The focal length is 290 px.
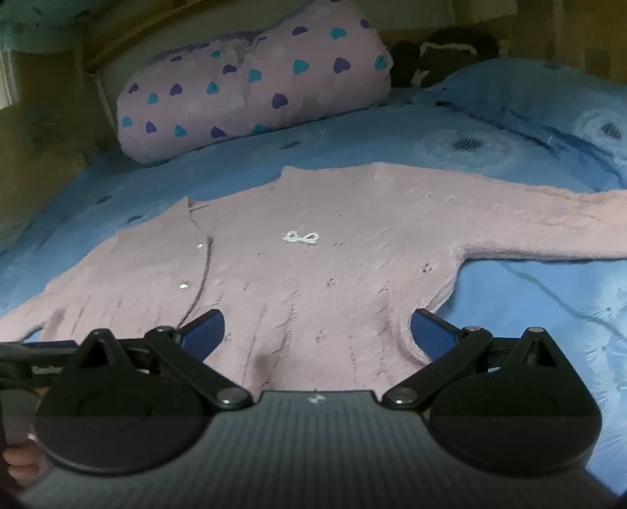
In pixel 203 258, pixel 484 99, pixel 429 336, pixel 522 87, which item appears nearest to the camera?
pixel 429 336

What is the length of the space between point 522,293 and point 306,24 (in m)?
0.80

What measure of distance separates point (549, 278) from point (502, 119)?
41.8 cm

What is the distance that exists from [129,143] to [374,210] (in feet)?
2.87

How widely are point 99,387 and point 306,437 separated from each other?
0.161ft

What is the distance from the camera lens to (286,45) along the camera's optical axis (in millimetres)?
632

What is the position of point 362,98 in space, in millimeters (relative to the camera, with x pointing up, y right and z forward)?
(384, 117, 703)

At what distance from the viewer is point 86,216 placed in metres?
0.62

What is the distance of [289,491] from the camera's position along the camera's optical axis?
0.03 meters

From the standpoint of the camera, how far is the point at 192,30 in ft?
3.37

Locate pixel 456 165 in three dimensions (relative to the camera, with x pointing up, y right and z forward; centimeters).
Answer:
(10.2, 18.2, 34.5)

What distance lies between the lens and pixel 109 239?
395 millimetres

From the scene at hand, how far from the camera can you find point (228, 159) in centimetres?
63.9

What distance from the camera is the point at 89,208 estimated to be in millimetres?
683

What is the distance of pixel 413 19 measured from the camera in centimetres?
101.0

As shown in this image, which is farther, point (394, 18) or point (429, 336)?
point (394, 18)

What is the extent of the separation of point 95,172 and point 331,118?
1.18 meters

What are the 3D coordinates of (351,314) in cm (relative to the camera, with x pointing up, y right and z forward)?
(-4.8, 2.2, 18.9)

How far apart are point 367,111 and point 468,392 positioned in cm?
78.7

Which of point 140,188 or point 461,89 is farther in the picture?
point 140,188

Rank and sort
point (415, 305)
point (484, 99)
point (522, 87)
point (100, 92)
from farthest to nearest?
point (100, 92), point (484, 99), point (522, 87), point (415, 305)

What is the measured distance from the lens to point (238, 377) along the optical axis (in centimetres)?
16.3
